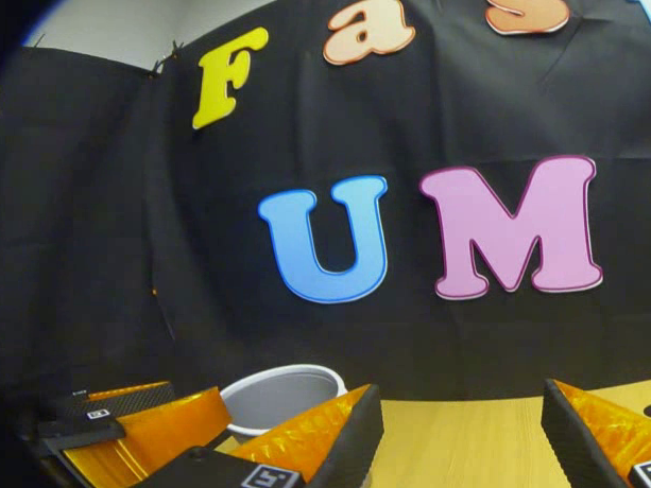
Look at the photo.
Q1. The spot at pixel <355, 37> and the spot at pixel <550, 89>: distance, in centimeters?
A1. roughly 30.2cm

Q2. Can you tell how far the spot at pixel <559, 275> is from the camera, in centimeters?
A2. About 38.3cm from the camera.

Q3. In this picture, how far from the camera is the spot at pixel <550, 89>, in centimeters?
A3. Its depth is about 33.3cm.

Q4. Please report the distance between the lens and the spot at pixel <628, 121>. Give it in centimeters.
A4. Its depth is about 28.7cm.

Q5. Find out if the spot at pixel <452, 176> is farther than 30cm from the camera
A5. Yep

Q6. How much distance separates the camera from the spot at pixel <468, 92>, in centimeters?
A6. The camera is 38.5cm from the spot at pixel <468, 92>.

